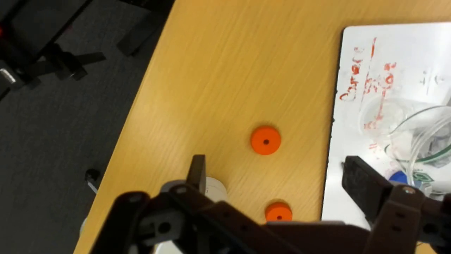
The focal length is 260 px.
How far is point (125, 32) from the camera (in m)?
1.21
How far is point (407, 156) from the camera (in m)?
0.33
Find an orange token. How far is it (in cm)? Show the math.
Location: (265, 137)
Opposite edges: (250, 140), (280, 140)
Size in the image = 280 - 250 = 30 px
Physical size: about 3.7 cm
Distance = focal length * physical size / size in the image = 260 * 3.7 / 30 = 32.1 cm
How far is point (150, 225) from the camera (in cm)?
10.8
